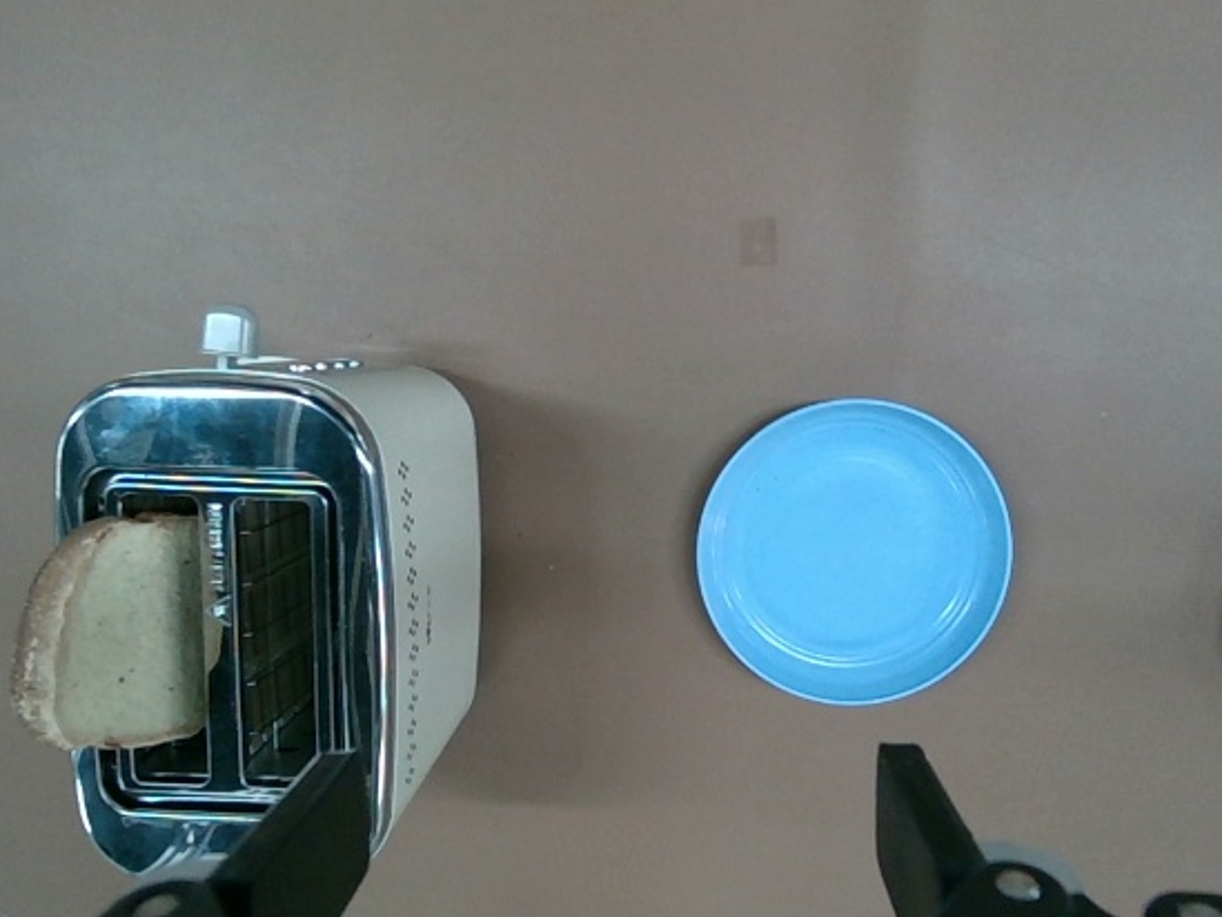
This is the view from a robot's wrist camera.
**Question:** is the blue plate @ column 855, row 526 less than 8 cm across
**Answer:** No.

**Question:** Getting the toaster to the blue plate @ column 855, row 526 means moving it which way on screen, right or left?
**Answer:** Right.

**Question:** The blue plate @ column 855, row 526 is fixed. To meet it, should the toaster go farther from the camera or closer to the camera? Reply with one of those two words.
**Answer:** Farther.

